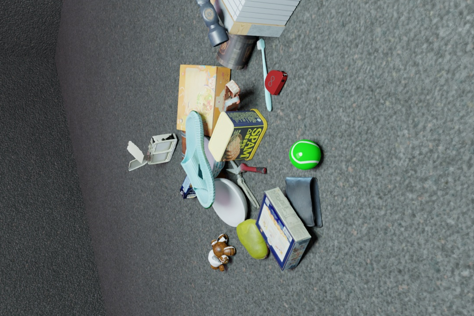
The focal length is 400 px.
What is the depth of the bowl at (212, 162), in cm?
119.6
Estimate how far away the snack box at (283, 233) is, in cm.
95.2
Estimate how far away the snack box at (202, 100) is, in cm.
118.3
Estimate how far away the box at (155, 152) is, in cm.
147.4
